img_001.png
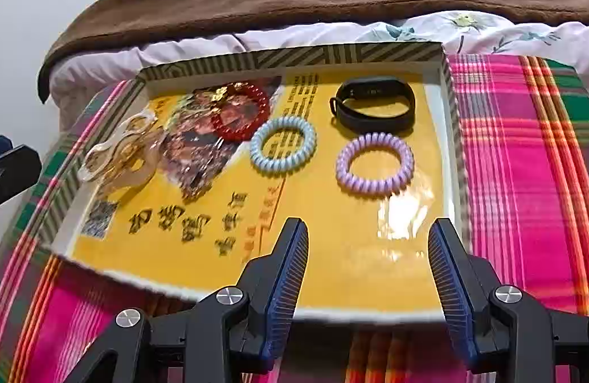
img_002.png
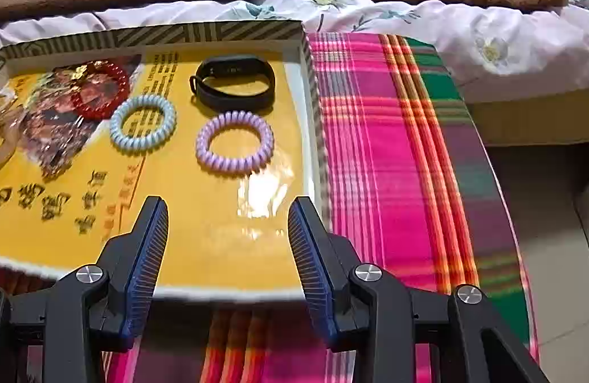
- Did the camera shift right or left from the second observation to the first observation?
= left
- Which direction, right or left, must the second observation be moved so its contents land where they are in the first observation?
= right
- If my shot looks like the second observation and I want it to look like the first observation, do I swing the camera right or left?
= left
